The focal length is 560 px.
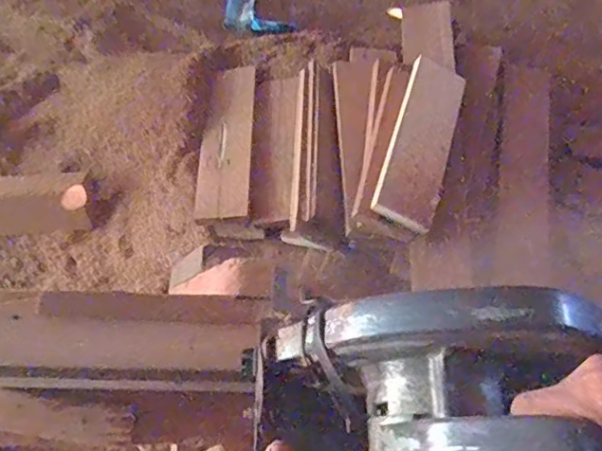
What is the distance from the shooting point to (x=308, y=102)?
48.90 inches

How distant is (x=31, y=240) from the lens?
129.5 centimetres

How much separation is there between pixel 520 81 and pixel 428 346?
1107mm

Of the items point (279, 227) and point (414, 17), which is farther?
point (414, 17)

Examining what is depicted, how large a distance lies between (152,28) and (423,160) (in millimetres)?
1034

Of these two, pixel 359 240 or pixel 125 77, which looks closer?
pixel 359 240

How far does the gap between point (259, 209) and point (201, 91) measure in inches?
13.74

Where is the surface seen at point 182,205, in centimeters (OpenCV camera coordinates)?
(-25.8, -4.4, 122.5)

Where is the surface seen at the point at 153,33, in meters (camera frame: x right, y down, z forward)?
(-0.446, -0.579, 1.697)

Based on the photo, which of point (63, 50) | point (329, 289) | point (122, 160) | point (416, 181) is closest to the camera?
point (416, 181)

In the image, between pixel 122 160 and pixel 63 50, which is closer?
pixel 122 160

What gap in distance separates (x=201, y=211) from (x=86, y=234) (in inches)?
11.66

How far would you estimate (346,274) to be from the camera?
115.5 centimetres

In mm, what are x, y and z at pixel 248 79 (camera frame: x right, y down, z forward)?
(-125, -350, 1346)

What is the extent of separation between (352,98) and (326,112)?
68mm

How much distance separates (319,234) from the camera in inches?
44.21

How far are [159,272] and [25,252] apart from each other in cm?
35.3

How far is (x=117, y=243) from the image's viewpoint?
1.279 meters

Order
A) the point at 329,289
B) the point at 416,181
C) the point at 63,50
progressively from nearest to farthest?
the point at 416,181
the point at 329,289
the point at 63,50

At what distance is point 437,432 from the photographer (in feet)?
0.998

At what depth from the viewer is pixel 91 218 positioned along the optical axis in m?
1.281

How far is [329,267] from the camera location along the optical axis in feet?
3.807

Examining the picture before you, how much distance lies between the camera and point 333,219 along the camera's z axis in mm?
1110
